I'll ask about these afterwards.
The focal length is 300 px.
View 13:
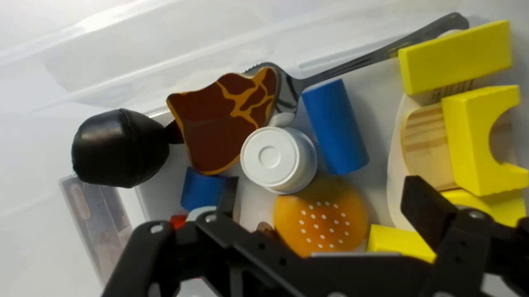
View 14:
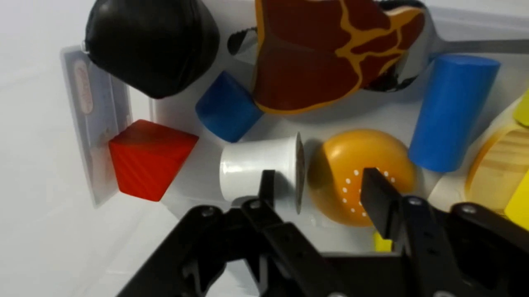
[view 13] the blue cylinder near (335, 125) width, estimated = 2.8 cm
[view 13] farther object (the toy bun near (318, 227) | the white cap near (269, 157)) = the toy bun
